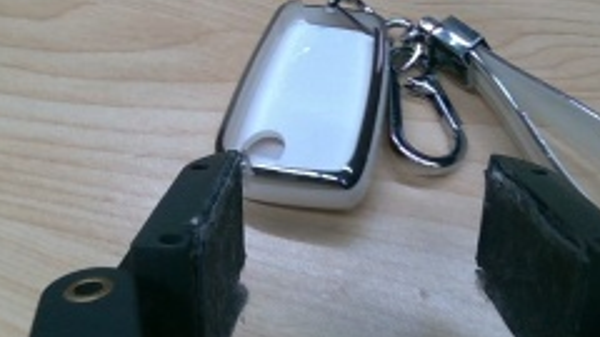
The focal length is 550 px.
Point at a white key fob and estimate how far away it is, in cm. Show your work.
Position in the image: (303, 116)
Opposite edges: (240, 83), (384, 115)
Size in the image = sqrt((384 - 240)^2 + (115 - 83)^2) = 148 px
Real size ≈ 4.0 cm
Distance from the camera = focal length * real size / size in the image = 550 * 4.0 / 148 = 14.9 cm
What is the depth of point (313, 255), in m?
0.136
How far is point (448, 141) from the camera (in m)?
0.154
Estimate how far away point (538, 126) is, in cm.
15.2
